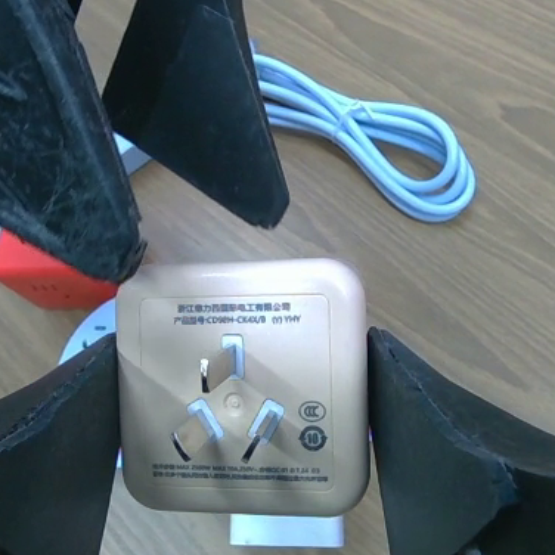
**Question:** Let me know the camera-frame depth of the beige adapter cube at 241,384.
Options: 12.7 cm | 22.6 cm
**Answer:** 12.7 cm

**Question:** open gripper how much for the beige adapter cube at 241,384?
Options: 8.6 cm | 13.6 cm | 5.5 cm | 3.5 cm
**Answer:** 5.5 cm

